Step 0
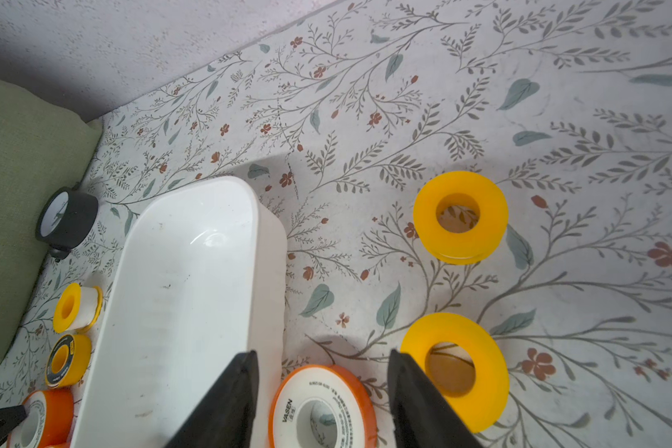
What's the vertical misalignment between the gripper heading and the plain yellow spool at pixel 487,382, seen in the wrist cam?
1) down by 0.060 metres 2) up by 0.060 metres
1
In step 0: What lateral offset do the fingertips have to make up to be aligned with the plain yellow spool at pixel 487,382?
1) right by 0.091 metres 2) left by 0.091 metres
1
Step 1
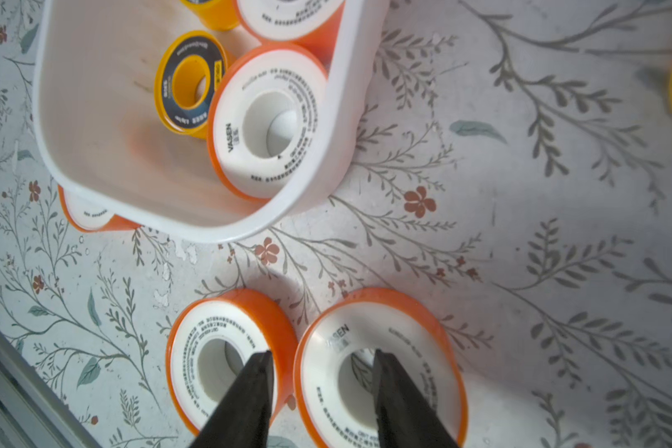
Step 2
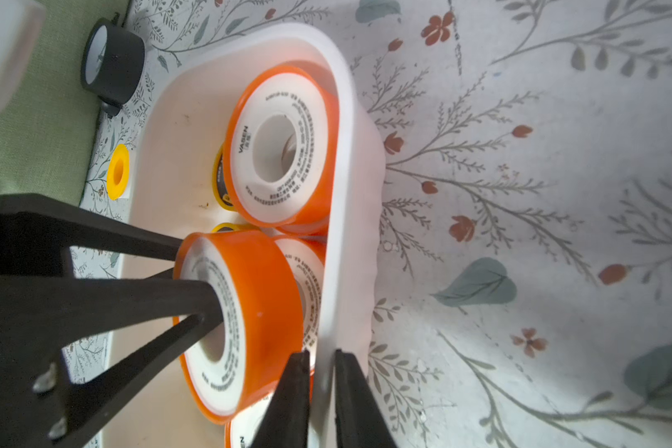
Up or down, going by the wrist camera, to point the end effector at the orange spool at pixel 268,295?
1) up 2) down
1
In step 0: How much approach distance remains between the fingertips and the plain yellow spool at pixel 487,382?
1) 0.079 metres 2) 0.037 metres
2
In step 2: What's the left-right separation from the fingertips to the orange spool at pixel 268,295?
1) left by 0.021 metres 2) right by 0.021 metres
1
